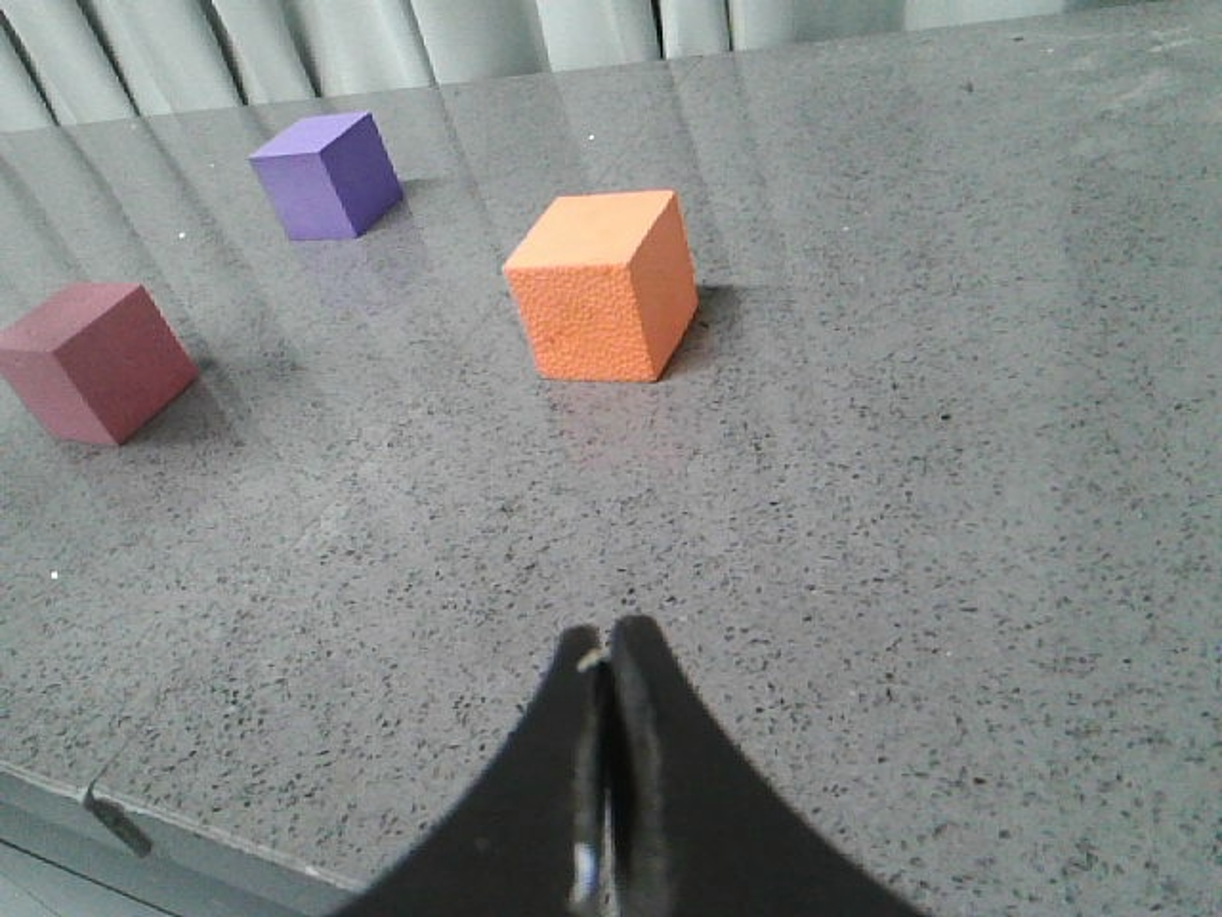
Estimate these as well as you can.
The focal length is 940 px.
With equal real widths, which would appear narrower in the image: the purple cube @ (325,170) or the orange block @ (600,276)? The purple cube.
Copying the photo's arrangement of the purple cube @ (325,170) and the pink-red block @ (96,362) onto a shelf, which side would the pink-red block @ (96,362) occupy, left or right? Left.
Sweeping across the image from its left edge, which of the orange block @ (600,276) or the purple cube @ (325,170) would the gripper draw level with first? The purple cube.
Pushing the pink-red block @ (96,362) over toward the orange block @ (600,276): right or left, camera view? Right.
